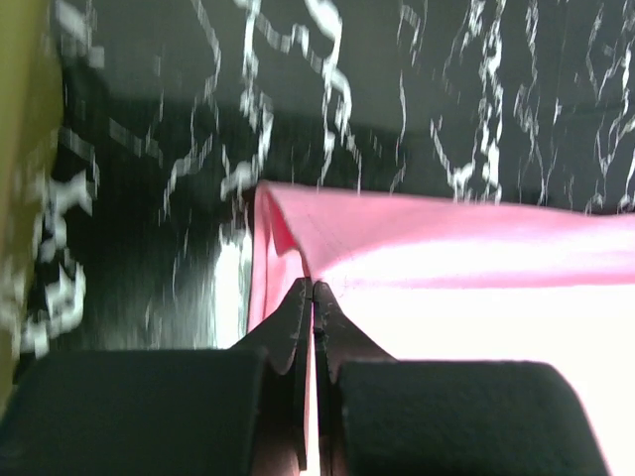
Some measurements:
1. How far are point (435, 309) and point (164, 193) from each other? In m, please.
0.176 m.
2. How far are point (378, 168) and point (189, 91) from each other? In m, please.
0.121 m.
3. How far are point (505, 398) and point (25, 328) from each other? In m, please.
0.215 m.
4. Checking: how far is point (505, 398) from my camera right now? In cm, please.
3.1 cm.
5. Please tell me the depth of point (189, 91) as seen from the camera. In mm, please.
194 mm.
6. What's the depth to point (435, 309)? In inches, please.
9.8 in.
